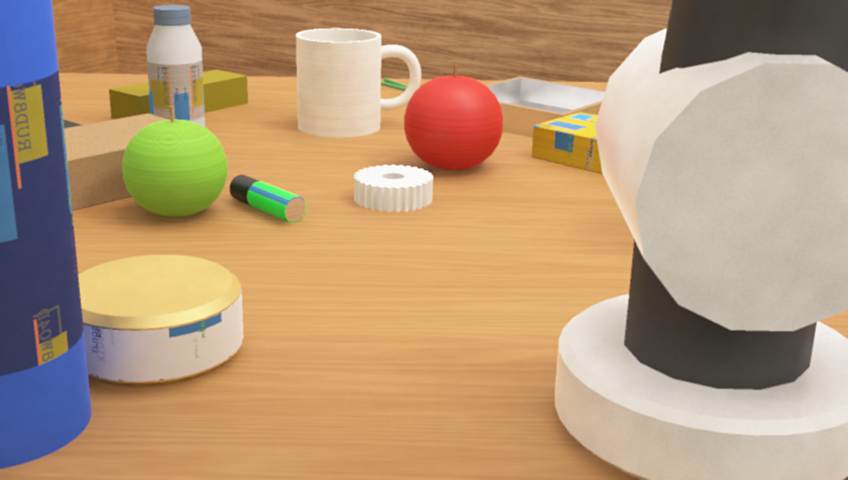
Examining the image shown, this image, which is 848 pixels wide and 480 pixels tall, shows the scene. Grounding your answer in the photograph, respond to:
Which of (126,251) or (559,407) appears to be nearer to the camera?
(559,407)

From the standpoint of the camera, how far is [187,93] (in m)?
0.88

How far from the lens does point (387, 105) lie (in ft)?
3.07

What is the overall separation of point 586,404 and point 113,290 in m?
0.23

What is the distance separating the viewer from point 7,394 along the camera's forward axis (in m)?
0.41

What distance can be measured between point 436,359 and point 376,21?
3668 mm

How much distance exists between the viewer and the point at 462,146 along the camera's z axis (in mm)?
784

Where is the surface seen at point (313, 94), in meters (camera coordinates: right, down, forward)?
(-0.095, -0.125, 0.899)

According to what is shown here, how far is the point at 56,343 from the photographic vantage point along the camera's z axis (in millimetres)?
415

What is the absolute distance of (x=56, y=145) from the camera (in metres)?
0.40

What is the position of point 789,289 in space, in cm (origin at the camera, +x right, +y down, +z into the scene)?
(13.3, 1.8, 38.2)

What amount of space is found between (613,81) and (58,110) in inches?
9.06

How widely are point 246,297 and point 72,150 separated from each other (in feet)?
0.72

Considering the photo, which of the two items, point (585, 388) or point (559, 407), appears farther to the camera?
point (559, 407)

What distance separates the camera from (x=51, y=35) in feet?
1.29

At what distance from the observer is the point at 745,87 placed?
1.173ft

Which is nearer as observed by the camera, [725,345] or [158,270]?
[725,345]
